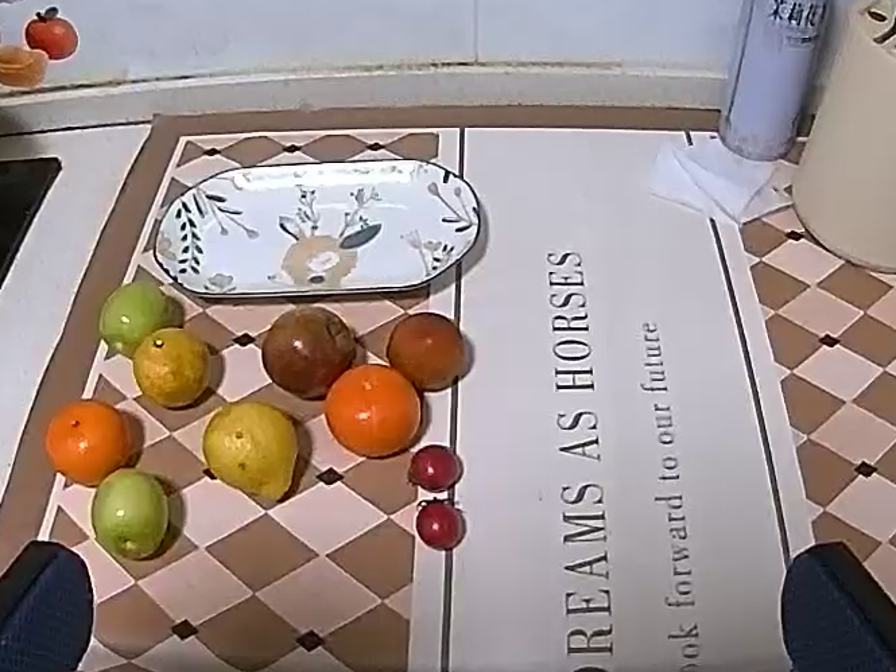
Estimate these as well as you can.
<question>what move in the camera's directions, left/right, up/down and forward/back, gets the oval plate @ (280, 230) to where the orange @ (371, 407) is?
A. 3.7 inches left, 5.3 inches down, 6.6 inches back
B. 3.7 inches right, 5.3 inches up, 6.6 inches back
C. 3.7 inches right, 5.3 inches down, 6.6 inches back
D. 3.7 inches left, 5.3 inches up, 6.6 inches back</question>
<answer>C</answer>
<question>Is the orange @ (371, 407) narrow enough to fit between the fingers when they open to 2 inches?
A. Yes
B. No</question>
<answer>B</answer>
